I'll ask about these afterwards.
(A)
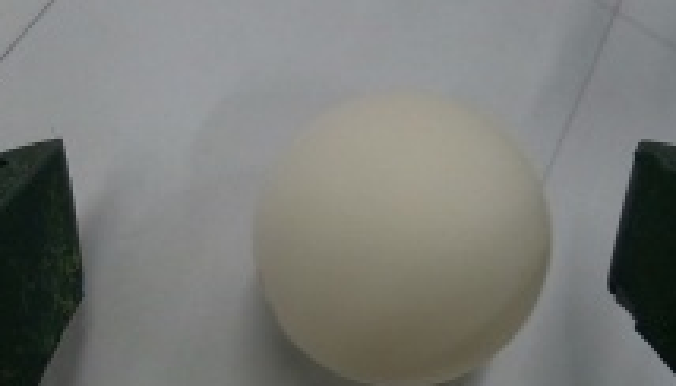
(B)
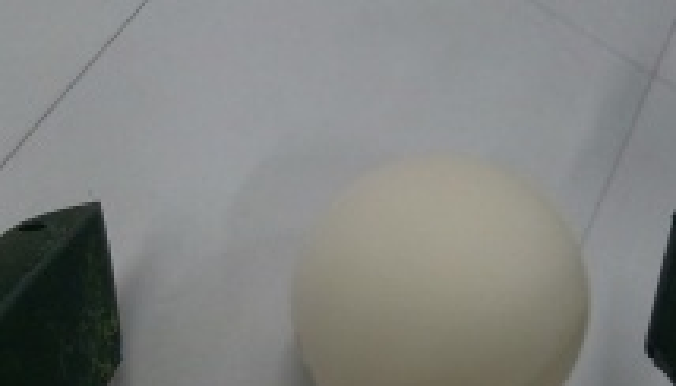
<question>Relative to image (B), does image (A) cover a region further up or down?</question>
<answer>down</answer>
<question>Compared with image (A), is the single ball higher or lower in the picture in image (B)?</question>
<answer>lower</answer>
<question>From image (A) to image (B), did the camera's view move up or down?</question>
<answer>up</answer>
